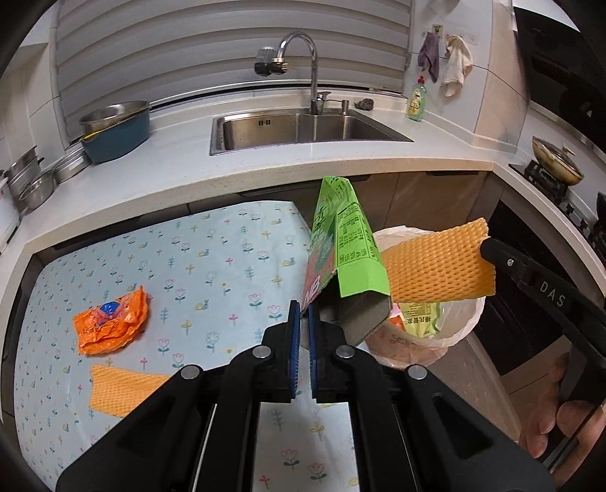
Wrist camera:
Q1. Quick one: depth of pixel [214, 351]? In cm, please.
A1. 23.7 centimetres.

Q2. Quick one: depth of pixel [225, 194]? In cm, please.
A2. Close to 42.4 centimetres.

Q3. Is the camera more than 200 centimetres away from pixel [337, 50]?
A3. no

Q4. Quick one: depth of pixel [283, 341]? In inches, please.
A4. About 3.2 inches from the camera.

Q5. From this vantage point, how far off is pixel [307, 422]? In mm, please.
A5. It's 184 millimetres away.

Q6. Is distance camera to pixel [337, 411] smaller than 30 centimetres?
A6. yes

